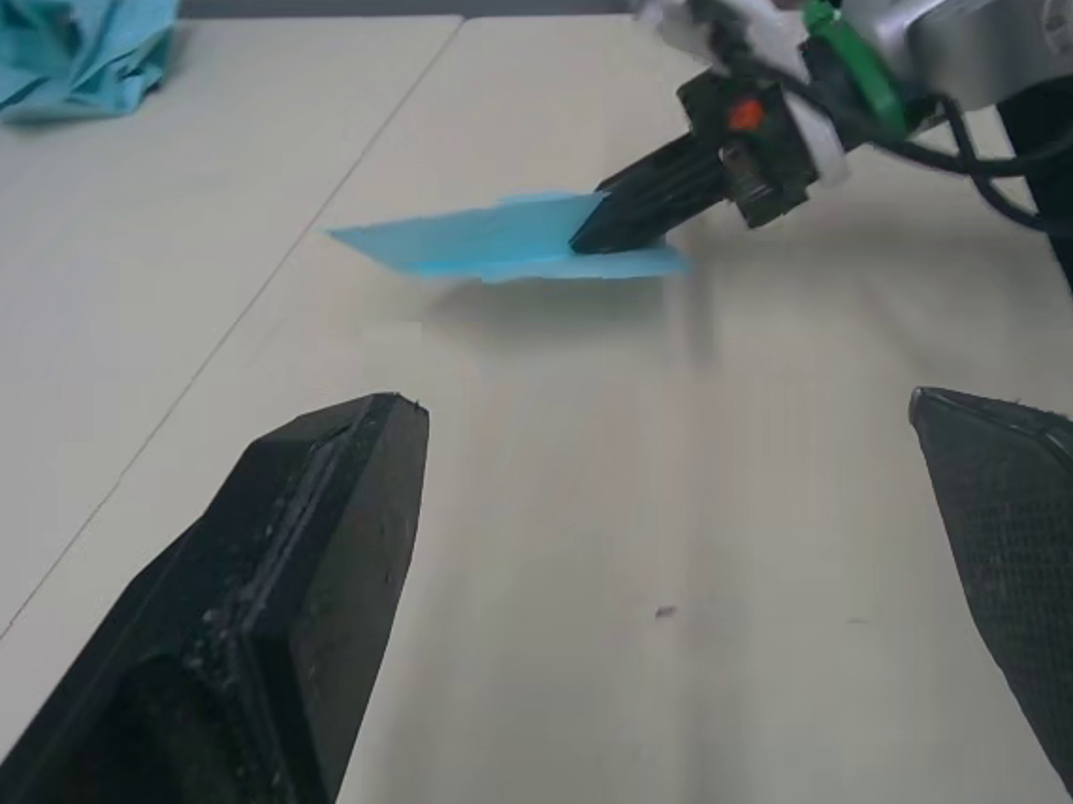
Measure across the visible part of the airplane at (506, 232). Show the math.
Physical size ≈ 3.3 cm
Opposite edges: (505, 199), (508, 280)
Size in the image = √((508 - 505)² + (280 - 199)²) = 81 px
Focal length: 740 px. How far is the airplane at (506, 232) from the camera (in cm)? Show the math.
Distance = focal length · physical size / size in the image = 740 · 3.3 / 81 = 30.1 cm
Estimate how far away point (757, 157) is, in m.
0.27
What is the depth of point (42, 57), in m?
0.52
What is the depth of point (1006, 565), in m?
0.08
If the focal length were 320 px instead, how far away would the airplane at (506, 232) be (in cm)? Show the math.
Distance = focal length · physical size / size in the image = 320 · 3.3 / 81 = 13.0 cm
